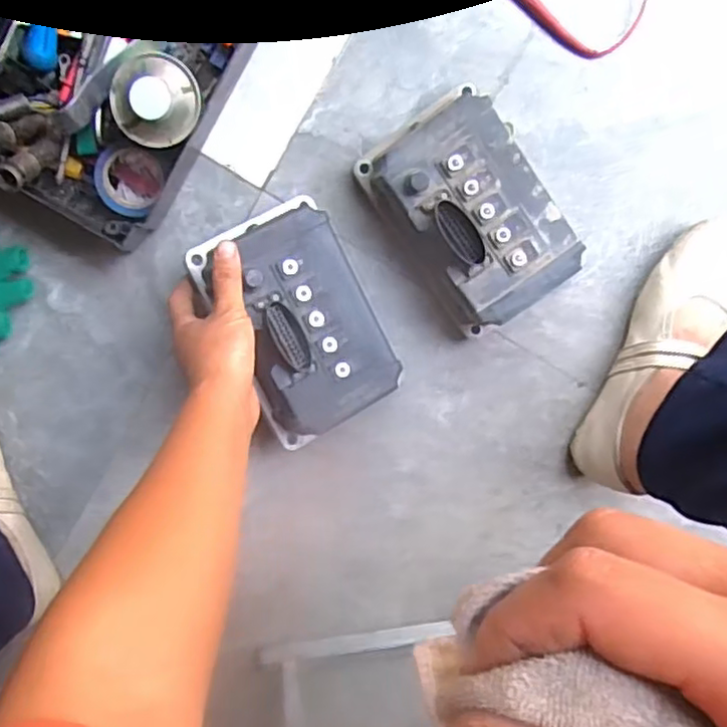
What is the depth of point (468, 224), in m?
0.52
